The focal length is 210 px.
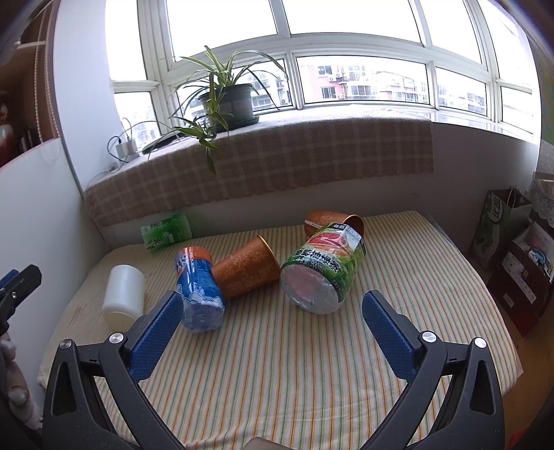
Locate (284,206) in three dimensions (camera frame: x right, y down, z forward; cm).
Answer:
(2.5, -5.3, 45.7)

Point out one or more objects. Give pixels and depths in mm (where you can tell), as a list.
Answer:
- orange cup (246, 267): 276 mm
- green-labelled clear bottle (322, 270)

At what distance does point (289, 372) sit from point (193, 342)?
133mm

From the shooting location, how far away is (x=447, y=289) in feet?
0.731

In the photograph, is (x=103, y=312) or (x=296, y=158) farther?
(x=296, y=158)

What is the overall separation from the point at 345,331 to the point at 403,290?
10.5 centimetres

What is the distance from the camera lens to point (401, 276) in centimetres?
27.0

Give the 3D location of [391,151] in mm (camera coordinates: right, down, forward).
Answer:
(249, -167, 377)

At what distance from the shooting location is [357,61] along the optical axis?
0.814 m

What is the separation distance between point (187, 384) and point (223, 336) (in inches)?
3.25

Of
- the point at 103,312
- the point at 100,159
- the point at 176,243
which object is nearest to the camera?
the point at 103,312

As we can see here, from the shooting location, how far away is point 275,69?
89.1 centimetres

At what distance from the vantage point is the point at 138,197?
17.73 inches

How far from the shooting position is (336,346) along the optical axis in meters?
0.211

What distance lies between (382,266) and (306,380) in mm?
202

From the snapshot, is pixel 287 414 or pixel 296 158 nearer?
pixel 287 414

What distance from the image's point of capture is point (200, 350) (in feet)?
0.761

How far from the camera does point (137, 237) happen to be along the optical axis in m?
0.517
